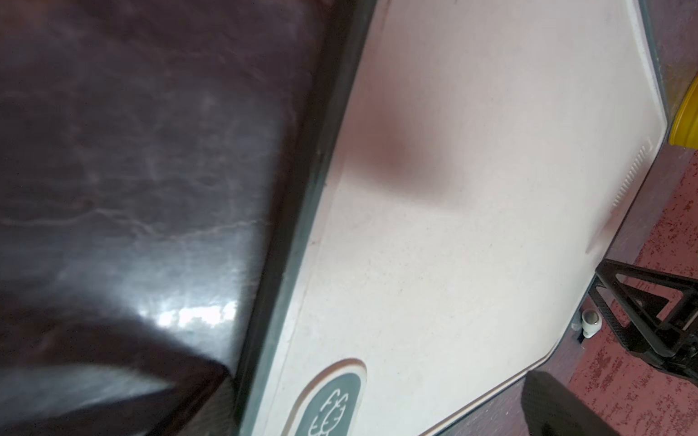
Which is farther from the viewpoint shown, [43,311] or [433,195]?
[433,195]

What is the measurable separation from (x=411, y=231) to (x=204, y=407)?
0.08m

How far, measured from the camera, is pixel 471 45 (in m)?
0.09

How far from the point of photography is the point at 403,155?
97 millimetres

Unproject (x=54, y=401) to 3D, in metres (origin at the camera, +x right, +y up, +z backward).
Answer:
(-0.065, -0.038, -0.075)

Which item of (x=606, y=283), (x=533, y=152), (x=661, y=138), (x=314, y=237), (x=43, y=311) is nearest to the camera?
(x=43, y=311)

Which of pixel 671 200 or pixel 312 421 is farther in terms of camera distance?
pixel 671 200

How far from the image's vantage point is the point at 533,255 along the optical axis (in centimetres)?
19.2

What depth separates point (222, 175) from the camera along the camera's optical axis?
2.97 inches

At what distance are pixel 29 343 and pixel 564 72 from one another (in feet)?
0.64

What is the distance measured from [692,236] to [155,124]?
866 mm

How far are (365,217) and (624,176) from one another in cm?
32.5

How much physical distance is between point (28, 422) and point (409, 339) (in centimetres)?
11.8

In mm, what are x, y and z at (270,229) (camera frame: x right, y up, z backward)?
(-21, -3, -88)

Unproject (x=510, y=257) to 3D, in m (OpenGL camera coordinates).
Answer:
(0.094, -0.022, -0.169)

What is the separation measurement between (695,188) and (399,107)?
811 mm

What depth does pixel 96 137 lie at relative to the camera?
61mm

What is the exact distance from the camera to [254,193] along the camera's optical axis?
8.1 centimetres

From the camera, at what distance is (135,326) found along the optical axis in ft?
0.26

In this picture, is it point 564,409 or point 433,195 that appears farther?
point 433,195

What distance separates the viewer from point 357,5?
74mm

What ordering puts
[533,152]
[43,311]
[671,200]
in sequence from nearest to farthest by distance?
[43,311] → [533,152] → [671,200]

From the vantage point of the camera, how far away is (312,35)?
0.241 feet
